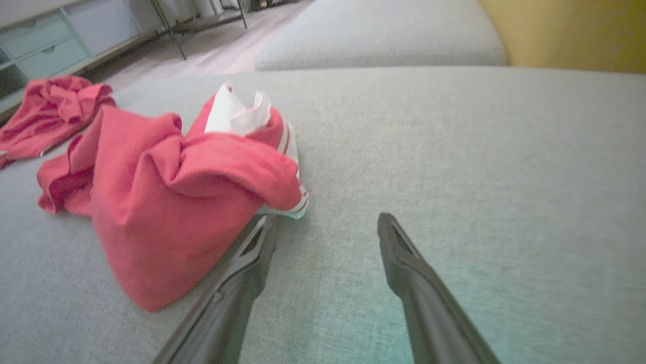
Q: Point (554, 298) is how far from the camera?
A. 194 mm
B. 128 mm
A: B
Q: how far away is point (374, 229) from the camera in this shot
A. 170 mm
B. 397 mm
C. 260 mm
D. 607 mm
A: A
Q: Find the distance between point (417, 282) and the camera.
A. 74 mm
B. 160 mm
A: A
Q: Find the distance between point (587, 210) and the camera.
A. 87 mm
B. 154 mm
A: B
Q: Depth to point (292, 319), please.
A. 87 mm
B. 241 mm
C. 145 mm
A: C
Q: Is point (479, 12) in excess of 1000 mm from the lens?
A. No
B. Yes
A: A
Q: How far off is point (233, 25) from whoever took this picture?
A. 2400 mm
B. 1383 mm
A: A
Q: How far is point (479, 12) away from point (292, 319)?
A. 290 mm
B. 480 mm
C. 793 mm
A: C
